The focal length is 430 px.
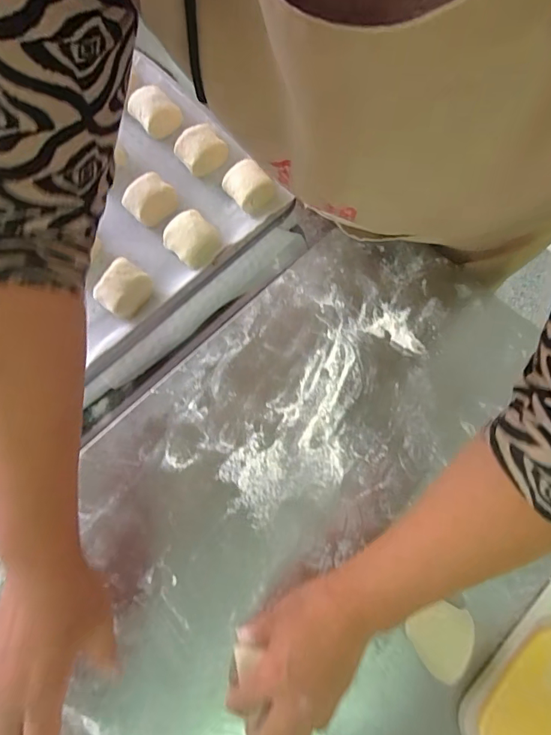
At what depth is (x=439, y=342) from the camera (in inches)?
20.40

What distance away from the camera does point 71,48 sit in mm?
214

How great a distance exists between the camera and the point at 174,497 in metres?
0.45

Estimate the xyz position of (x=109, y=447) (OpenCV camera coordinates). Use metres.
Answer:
(-0.179, 0.086, 0.465)

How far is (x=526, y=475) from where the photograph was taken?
26.5 centimetres

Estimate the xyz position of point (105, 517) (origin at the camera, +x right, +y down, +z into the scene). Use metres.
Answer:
(-0.176, 0.155, 0.445)

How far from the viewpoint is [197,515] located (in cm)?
44.9

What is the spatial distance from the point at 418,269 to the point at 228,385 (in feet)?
0.94

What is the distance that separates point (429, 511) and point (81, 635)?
10.70 inches

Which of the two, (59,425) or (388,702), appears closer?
(59,425)

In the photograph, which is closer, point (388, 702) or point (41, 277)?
point (41, 277)

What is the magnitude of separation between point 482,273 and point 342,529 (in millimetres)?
368

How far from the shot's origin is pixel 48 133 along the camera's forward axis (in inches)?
9.10

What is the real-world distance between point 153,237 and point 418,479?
1.494 ft

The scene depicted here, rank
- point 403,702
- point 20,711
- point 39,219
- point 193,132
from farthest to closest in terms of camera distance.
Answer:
point 193,132
point 403,702
point 20,711
point 39,219

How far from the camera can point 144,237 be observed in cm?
57.5

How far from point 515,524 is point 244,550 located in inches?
10.47

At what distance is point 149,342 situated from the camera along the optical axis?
57.5 cm

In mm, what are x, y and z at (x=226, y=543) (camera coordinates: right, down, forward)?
(-50, 180, 441)

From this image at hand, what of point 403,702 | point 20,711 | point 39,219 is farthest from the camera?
point 403,702

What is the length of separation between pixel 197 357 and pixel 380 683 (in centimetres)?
38.5

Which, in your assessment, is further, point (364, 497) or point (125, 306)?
point (125, 306)

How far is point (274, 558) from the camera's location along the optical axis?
1.435 ft
